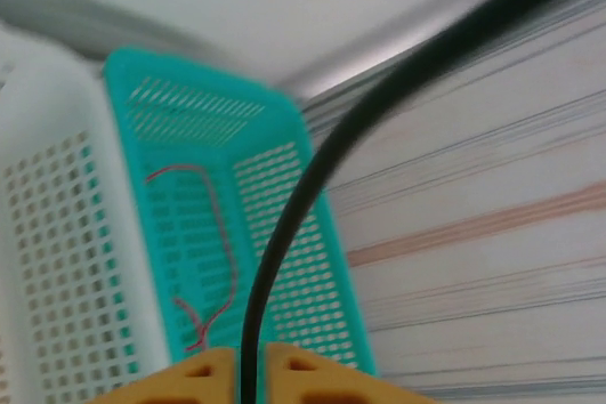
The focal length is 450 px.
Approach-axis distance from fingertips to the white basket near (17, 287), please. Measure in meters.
In the pointing direction, the distance still to close between the jaws and the white basket near (17, 287) is 0.173 m.
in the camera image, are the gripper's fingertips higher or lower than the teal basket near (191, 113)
The gripper's fingertips are lower in the camera image.
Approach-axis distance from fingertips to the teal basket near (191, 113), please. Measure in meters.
In the pointing direction, the distance still to close between the jaws and the teal basket near (191, 113) is 0.350 m.
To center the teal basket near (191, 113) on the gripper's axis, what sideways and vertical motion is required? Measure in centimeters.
To center the teal basket near (191, 113) on the tool axis, the gripper moves 5.3 cm to the left and 4.0 cm down.
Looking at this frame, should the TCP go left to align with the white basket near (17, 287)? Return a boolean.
True
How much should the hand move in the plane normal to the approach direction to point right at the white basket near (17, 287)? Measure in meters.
To line the gripper up with the white basket near (17, 287) in its own frame, it should move 0.155 m to the left and 0.111 m down.
